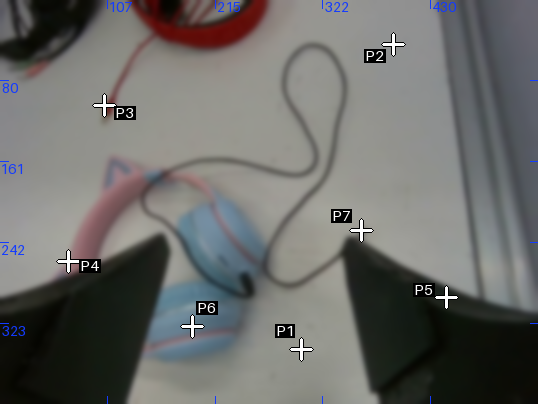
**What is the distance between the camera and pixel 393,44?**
38.2 cm

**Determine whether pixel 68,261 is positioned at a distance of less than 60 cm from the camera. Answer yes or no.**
yes

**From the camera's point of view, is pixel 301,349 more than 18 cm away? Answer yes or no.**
yes

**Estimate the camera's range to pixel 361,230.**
32.3 cm

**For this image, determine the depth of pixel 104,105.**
42.5 cm

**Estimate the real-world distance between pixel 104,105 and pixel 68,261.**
20.6 cm

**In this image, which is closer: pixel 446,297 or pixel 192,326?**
pixel 446,297

